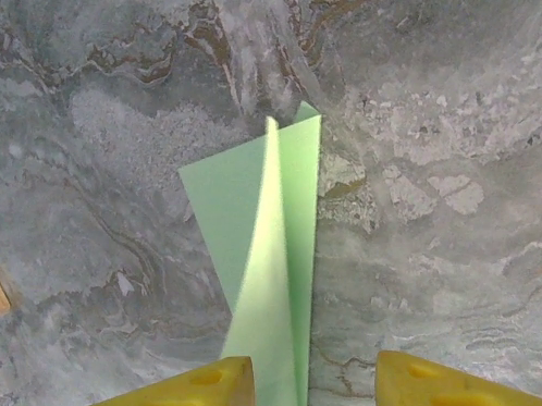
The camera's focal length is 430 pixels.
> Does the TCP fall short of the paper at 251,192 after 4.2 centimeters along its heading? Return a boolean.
true
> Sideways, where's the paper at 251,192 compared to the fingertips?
left: 0.026 meters
